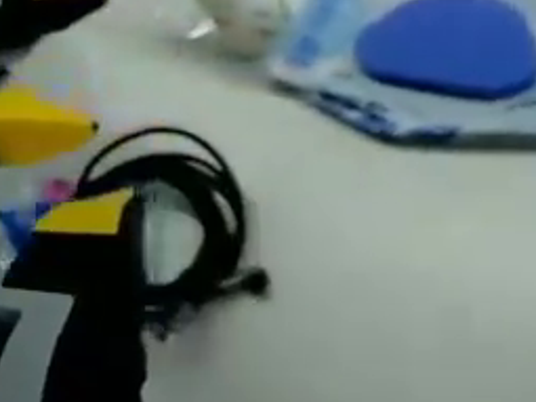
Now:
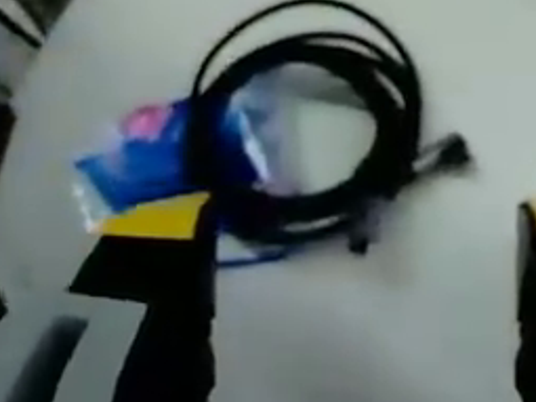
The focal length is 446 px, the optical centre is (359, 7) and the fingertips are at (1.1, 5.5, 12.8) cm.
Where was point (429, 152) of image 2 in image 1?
[238, 275]
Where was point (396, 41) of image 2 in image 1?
[231, 181]
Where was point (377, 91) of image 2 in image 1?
[213, 215]
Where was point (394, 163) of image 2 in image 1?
[212, 276]
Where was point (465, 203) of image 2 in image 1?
[257, 321]
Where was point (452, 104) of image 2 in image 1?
[269, 240]
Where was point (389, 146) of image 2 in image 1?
[211, 262]
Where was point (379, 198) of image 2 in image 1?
[188, 303]
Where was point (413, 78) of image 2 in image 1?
[241, 213]
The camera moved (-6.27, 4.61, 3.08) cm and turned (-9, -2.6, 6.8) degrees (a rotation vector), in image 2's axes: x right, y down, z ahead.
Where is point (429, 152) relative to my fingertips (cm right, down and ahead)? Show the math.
In image 1: (238, 275)
Lens distortion: too large to triangulate
Estimated depth ≈ 16.6 cm
Right of the camera ≈ 2.7 cm
Down from the camera ≈ 5.6 cm
From the fingertips = (right, down, depth) − fingertips = (2.7, 5.6, 16.6) − (1.1, 5.5, 12.8) = (1.6, 0.1, 3.8) cm
Between the fingers? no
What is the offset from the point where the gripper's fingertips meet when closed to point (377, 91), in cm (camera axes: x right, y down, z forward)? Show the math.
In image 1: (213, 215)
Lens distortion: too large to triangulate
Estimated depth ≈ 18.3 cm
Right of the camera = (x − centre x) × depth ÷ focal length = (377 − 359) × 18.3 ÷ 446 = 0.7 cm
Down from the camera = (y − centre y) × depth ÷ focal length = (91 − 7) × 18.3 ÷ 446 = 3.4 cm
From the fingertips = (right, down, depth) − fingertips = (0.7, 3.4, 18.3) − (1.1, 5.5, 12.8) = (-0.4, -2.1, 5.5) cm
Between the fingers? no
